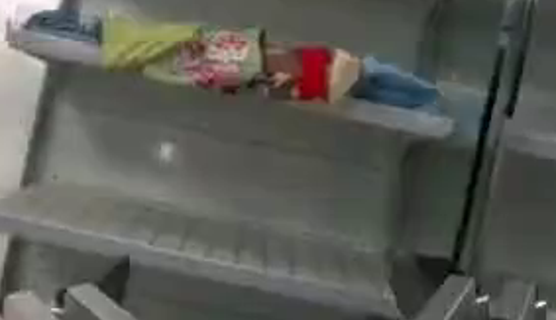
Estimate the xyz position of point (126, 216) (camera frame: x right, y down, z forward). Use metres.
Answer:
(-0.342, 0.127, 1.454)

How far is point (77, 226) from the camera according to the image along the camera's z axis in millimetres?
1292

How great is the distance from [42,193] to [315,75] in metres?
0.71

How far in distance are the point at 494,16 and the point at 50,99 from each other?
105.1 centimetres

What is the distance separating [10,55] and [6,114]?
12.8 centimetres

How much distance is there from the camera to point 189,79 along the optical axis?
48.00 inches

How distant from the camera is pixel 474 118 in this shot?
1198 mm

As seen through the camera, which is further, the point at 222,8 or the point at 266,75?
the point at 222,8

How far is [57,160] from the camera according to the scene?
1618 millimetres

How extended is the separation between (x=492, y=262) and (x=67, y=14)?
995 millimetres

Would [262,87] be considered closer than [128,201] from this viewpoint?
Yes

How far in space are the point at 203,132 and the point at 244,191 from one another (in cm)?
17.8

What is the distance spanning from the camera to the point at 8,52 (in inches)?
51.79

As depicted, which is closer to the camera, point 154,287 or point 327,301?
point 327,301

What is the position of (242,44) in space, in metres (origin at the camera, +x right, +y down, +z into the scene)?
(-0.069, -0.220, 1.228)

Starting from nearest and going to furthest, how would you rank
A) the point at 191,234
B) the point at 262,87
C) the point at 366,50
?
1. the point at 262,87
2. the point at 191,234
3. the point at 366,50

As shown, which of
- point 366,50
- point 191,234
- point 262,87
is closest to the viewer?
point 262,87

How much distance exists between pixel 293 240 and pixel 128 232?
1.354 ft

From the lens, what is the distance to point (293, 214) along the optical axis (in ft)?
5.35

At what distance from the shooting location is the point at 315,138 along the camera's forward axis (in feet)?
5.29

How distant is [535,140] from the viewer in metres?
1.23

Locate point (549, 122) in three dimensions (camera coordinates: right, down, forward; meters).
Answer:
(0.523, -0.073, 1.281)

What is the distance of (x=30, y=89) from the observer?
4.893 ft
